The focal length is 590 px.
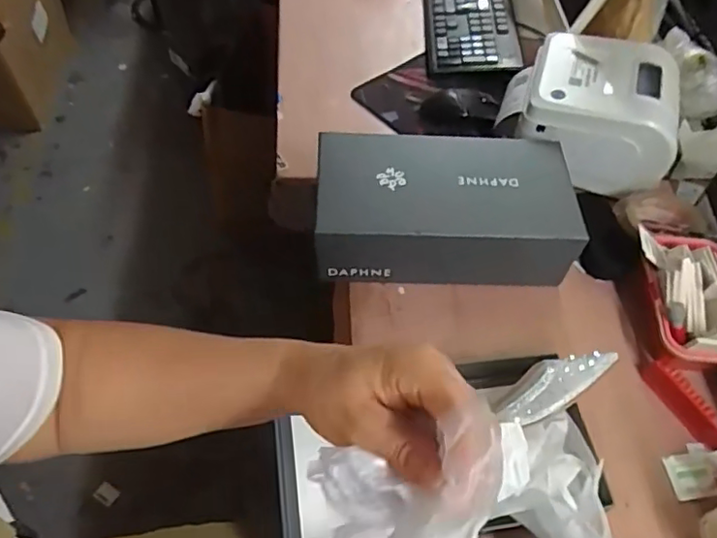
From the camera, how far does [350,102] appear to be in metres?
0.893

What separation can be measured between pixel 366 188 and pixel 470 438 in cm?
46.4

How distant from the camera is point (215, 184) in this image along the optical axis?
4.712 ft

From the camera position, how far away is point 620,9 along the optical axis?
2.662 feet

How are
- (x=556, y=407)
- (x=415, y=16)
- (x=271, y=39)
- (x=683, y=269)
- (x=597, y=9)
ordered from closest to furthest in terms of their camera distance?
(x=556, y=407)
(x=683, y=269)
(x=597, y=9)
(x=415, y=16)
(x=271, y=39)

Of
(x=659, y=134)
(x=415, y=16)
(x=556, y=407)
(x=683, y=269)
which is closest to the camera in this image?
(x=556, y=407)

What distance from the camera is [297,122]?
0.871 meters

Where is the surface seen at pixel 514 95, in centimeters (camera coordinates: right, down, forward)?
(21.5, -23.9, 82.0)

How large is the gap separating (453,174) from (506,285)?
150mm

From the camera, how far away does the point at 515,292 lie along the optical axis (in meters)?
0.720

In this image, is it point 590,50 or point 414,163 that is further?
point 590,50

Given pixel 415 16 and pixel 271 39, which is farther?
pixel 271 39

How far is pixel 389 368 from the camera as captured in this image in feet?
0.912

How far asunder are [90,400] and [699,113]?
87.2 cm

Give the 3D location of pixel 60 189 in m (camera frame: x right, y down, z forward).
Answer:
(-0.799, -0.211, 1.616)

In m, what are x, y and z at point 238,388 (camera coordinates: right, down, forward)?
(-0.069, 0.069, 0.339)

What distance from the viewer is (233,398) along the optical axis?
0.341 m

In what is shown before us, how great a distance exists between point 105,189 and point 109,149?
0.125 metres

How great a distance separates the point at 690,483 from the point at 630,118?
1.378 ft

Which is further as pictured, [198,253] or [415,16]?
[198,253]

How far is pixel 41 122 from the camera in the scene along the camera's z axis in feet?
5.529

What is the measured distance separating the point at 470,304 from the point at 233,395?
452 millimetres

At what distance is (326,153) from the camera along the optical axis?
70.8 centimetres
